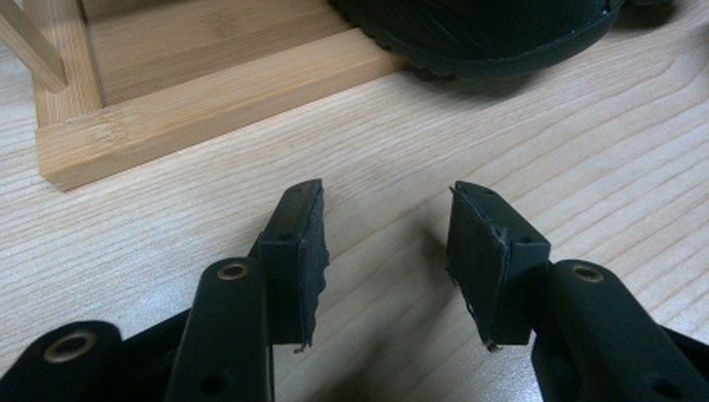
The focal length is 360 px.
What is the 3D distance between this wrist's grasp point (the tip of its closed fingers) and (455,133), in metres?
0.047

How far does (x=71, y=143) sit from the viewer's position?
0.115 metres

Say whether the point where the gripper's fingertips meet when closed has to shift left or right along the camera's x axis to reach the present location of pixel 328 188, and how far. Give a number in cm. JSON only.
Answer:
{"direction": "left", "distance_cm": 1.8}

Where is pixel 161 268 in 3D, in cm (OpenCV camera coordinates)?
(-5.7, 2.0, 10.6)

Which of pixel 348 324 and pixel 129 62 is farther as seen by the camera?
pixel 129 62

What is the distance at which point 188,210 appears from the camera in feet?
0.381

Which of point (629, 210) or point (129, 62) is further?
point (129, 62)

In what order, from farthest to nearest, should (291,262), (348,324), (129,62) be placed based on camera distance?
(129,62) > (348,324) > (291,262)

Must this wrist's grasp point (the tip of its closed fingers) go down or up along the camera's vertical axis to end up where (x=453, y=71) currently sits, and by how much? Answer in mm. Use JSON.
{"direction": "up", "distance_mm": 51}

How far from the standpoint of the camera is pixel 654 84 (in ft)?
0.487

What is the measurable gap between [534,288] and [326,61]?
10.6 cm

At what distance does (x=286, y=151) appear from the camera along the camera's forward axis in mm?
128

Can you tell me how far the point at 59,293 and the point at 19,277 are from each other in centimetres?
1.4

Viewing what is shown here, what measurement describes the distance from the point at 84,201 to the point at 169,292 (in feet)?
0.149

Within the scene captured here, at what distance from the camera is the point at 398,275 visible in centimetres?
10.7

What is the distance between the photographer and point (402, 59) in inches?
5.69

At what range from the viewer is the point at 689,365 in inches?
1.86

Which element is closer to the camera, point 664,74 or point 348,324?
point 348,324

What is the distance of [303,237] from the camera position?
7.3cm

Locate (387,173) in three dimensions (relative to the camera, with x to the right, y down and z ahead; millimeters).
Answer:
(11, -10, 125)

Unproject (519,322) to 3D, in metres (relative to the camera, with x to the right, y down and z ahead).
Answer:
(0.033, 0.024, 0.072)

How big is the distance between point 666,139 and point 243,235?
6.12 inches

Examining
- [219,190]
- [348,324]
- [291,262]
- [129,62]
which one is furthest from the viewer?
[129,62]

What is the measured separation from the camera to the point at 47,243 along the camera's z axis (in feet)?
0.359

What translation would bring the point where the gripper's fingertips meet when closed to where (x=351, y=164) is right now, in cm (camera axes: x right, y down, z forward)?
(-1.0, -2.0, 1.2)

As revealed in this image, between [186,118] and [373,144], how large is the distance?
6.4cm

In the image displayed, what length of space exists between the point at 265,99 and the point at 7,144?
0.302ft
